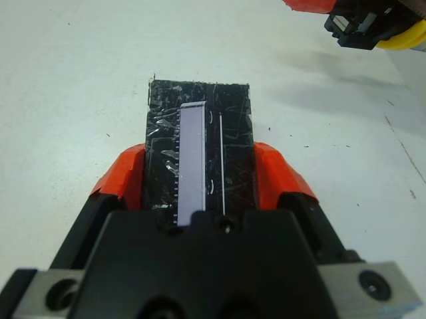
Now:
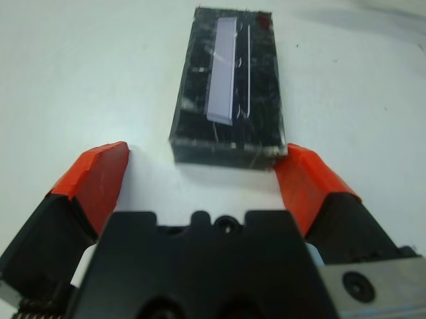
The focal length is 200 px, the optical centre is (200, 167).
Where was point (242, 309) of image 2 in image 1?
on the gripper
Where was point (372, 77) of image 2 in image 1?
[346, 170]
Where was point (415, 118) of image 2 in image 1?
[391, 217]
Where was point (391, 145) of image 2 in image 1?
[373, 259]
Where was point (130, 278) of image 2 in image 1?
on the gripper
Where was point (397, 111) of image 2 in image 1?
[374, 212]
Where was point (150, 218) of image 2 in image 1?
on the gripper
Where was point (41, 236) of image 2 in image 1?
on the gripper
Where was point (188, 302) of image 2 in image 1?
on the gripper
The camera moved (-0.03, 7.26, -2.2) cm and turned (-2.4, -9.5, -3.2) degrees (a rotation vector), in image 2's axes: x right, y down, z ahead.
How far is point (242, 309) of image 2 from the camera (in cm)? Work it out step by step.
Match in image 1: it moves with the camera, so can't triangulate
Depth ≈ 4.2 cm
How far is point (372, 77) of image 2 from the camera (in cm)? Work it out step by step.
Match in image 1: (346, 170)
Lens distortion: small
Corrected for the turn = (346, 170) rotated by (2.4, 9.5, 3.2) degrees = (404, 172)
Parallax in y = 172 − 77 = 95 px
Pixels from centre = 172 − 167 = 5 px
Depth = (focal length × move down − pixels from centre × move ahead) / parallax = (200 × 7.26 − 5 × (-2.2)) / 95 = (1452 − (-11)) / 95 = 1463 / 95 = 15.4 cm
